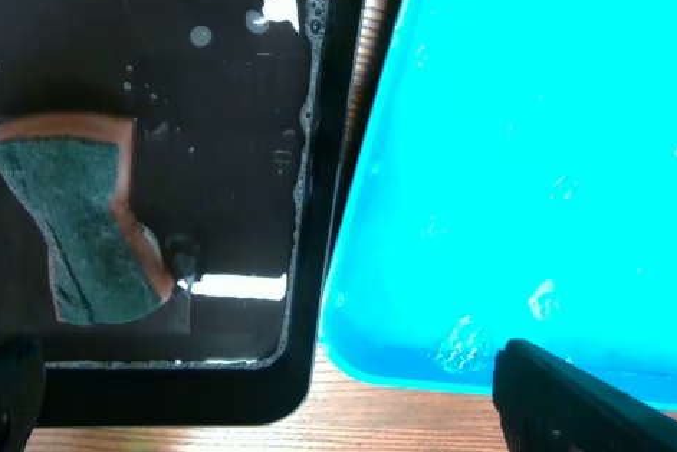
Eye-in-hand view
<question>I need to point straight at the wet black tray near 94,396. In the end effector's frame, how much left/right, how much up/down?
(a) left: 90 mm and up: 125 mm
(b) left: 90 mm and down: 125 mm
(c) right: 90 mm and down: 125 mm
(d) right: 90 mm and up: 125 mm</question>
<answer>b</answer>
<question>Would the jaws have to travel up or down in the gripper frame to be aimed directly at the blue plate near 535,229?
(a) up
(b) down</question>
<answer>b</answer>
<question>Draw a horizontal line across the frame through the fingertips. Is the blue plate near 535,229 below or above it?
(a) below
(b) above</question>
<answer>b</answer>
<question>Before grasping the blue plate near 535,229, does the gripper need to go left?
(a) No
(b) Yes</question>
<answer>a</answer>
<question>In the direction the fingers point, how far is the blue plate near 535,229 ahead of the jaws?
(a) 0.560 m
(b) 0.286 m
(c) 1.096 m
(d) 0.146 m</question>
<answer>d</answer>
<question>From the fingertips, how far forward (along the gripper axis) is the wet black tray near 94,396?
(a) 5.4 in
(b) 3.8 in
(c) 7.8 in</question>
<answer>b</answer>
